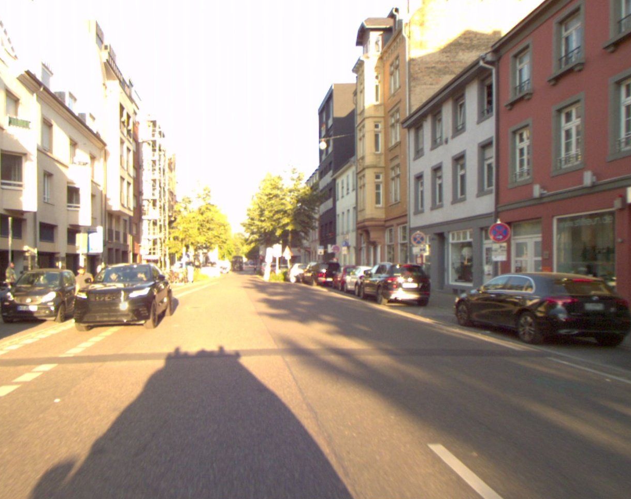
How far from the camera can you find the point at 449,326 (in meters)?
13.5

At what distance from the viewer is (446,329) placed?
1278cm

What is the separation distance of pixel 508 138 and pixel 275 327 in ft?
40.6

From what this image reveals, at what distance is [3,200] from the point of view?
18.1 m

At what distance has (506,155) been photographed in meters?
19.3

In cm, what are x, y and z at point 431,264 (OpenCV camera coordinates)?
(631, 92, 2865)

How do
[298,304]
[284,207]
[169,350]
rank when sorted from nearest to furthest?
[169,350] → [298,304] → [284,207]

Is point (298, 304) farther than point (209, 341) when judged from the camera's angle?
Yes

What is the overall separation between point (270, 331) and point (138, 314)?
3131mm

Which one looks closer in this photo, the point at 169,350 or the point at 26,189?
the point at 169,350

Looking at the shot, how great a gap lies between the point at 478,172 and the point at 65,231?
70.5 feet

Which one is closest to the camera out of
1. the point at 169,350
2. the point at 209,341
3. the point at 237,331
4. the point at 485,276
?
the point at 169,350

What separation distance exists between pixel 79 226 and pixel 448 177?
21.0m

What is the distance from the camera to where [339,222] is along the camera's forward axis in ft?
160

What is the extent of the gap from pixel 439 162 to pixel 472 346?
16566 mm

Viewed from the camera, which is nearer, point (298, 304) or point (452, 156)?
point (298, 304)

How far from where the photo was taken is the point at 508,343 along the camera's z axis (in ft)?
35.8

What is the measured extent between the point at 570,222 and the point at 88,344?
588 inches

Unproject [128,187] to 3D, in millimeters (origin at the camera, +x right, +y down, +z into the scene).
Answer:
(-15549, -5089, 36770)

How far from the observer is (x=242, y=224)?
6529 centimetres

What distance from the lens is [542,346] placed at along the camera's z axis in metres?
9.98

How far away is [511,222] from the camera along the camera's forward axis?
1883 cm

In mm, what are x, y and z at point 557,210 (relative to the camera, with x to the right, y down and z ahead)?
(7363, -1185, 16403)
